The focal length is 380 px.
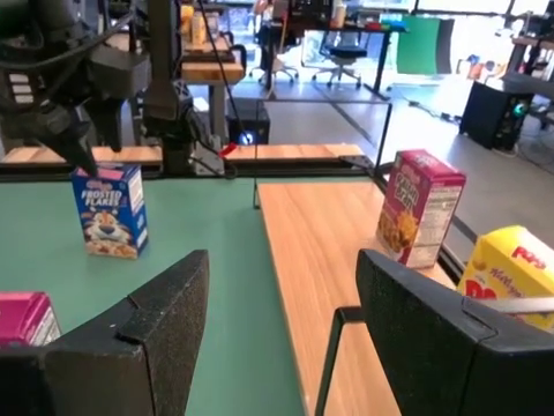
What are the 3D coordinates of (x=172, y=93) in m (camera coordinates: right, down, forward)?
(-0.161, -0.176, 0.565)

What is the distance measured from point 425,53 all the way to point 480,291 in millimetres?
4047

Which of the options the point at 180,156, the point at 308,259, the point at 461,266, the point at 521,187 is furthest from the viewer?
the point at 521,187

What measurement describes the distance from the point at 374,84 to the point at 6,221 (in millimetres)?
4008

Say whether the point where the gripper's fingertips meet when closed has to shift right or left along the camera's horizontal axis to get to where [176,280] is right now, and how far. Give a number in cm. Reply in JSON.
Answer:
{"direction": "left", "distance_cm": 2.7}

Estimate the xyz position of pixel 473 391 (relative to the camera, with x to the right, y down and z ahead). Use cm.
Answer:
(3.3, 3.0, 6.4)

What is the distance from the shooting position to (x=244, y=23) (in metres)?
3.557

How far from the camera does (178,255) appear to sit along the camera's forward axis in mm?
502

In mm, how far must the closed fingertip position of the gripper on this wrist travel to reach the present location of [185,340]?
41

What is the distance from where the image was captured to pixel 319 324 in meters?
0.366

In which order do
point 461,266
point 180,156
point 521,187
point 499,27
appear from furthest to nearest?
point 499,27 → point 521,187 → point 180,156 → point 461,266

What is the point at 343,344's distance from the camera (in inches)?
13.64

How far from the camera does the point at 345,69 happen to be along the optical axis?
391.7 cm

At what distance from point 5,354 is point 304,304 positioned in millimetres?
369

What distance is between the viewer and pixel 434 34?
3.703 m

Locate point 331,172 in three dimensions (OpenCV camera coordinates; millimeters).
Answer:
(104, -68, 726)

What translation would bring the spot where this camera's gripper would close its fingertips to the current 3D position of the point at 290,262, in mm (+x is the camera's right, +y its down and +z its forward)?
(10, 47, 333)

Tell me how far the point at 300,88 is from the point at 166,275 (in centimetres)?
399.8

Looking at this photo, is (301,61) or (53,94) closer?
(53,94)

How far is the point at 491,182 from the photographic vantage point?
2663 millimetres

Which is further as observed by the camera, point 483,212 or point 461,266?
point 483,212

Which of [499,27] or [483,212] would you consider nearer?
[483,212]

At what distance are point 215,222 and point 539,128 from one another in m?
3.988

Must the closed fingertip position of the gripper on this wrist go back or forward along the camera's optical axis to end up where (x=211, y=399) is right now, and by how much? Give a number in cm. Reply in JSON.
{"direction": "forward", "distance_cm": 22.7}

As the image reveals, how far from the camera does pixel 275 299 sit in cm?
44.8

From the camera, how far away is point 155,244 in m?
0.521

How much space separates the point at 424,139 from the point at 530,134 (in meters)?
1.017
